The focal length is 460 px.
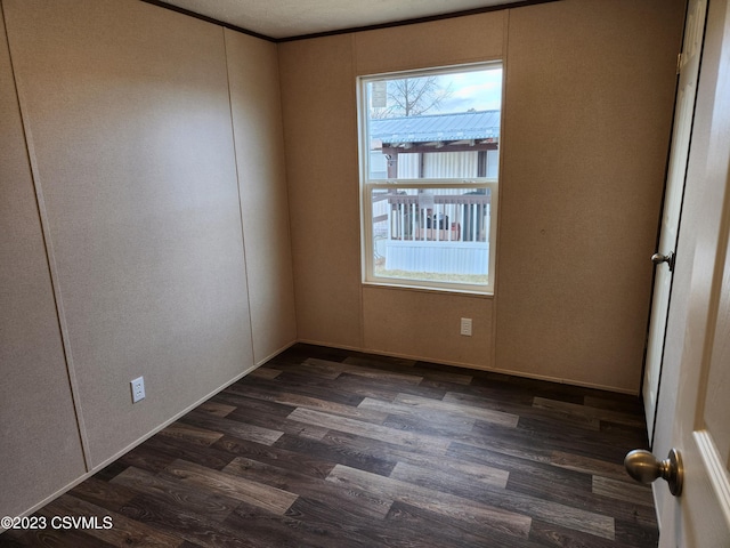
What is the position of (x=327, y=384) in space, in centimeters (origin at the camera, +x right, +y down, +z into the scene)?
(-25, 74, 312)

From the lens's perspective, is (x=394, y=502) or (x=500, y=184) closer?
(x=394, y=502)

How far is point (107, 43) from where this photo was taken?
2182mm

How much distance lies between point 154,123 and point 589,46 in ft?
7.82

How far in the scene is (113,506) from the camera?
2035 millimetres

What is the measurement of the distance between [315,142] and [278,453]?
2.13 metres

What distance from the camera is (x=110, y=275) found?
7.39 feet

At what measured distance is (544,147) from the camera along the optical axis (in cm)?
274

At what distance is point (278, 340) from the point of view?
363cm

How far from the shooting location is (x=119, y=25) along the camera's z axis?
2225 millimetres

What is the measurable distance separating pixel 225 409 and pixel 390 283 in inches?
56.4

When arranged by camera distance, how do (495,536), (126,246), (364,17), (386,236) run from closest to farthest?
(495,536)
(126,246)
(364,17)
(386,236)

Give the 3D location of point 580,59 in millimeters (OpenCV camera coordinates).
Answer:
(1194, -1188, 2566)

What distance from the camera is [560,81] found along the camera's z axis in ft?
8.63

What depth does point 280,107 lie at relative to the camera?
11.2 feet

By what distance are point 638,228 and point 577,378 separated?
39.6 inches

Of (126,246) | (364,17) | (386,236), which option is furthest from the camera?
(386,236)

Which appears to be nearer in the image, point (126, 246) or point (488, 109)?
point (126, 246)

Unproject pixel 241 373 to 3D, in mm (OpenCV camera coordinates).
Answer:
(-868, 700, 3240)

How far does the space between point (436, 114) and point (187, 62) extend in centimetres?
156

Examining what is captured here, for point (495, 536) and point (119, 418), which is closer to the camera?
point (495, 536)

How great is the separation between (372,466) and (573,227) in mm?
1792

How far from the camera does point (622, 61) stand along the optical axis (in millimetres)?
2488
